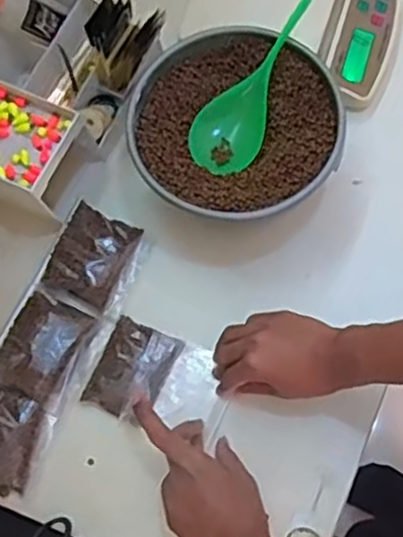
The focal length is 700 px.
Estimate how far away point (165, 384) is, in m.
0.656
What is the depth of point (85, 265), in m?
0.676
